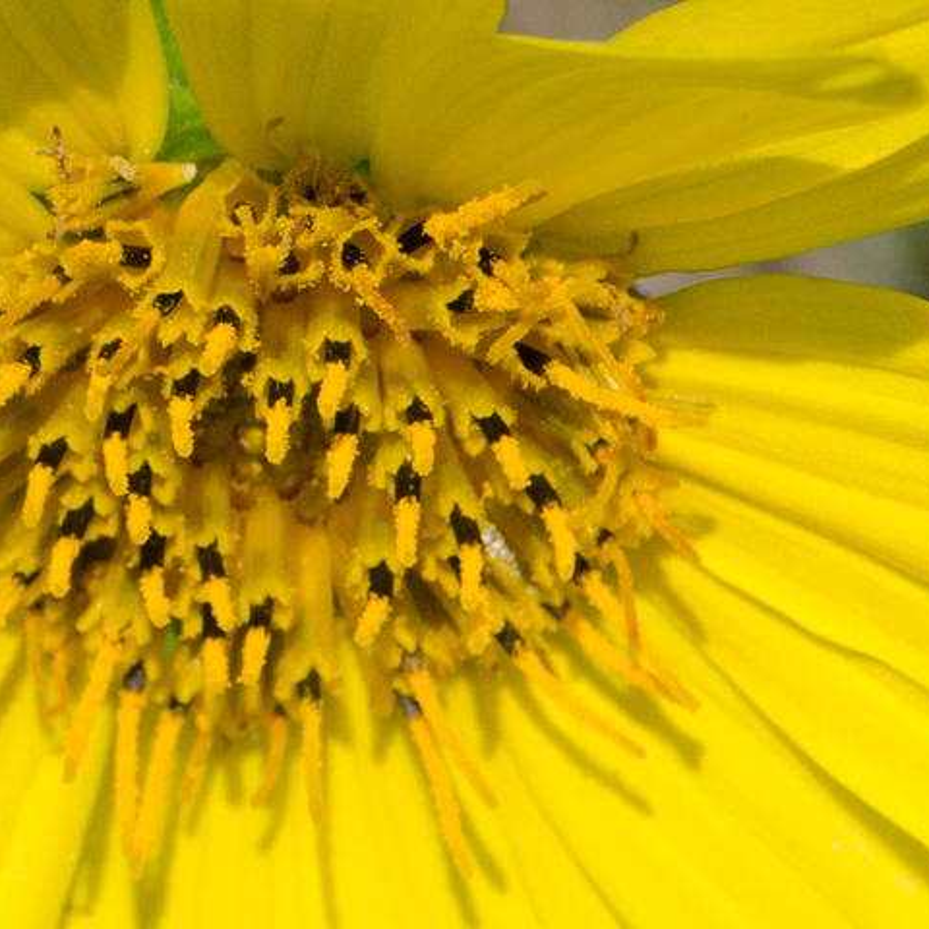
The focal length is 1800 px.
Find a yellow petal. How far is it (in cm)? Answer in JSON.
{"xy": [600, 113], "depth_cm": 3.8}
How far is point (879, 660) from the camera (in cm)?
4.7
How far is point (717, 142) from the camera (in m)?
0.039
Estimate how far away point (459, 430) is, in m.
0.044
